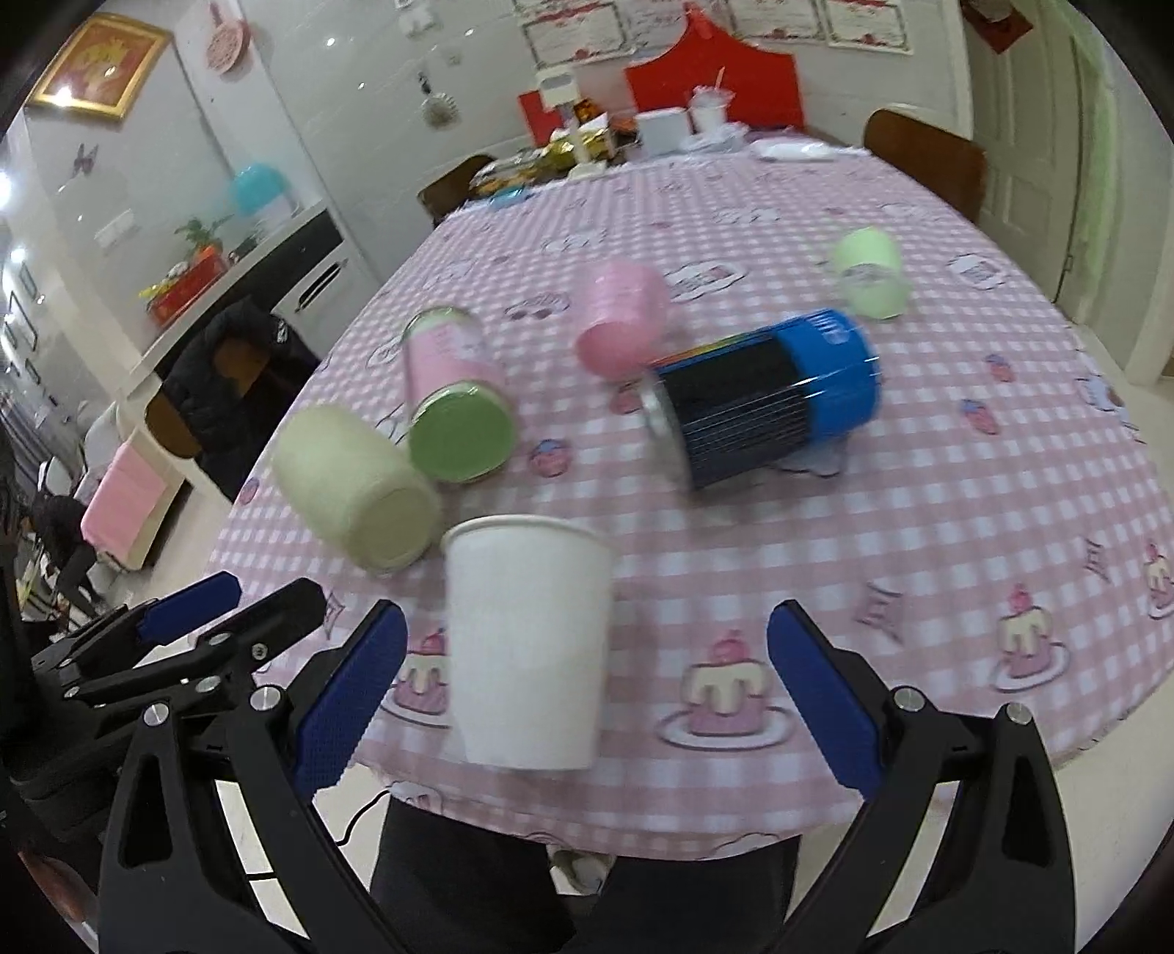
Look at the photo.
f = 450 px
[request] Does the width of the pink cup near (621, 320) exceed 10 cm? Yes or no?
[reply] No
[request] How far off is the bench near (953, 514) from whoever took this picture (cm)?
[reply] 17.3
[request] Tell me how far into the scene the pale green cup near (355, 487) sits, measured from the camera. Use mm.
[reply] 207
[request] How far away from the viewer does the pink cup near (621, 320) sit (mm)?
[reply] 258
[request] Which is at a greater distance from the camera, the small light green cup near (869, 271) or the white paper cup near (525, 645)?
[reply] small light green cup
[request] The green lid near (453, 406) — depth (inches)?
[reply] 9.3
